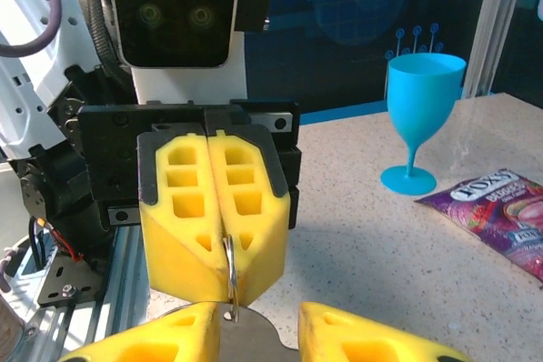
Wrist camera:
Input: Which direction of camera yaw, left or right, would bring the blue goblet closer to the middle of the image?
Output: Right
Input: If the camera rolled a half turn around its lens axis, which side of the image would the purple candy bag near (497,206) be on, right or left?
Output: Left
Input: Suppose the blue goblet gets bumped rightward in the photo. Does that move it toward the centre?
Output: No
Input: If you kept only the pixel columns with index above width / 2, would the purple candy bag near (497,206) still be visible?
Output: Yes
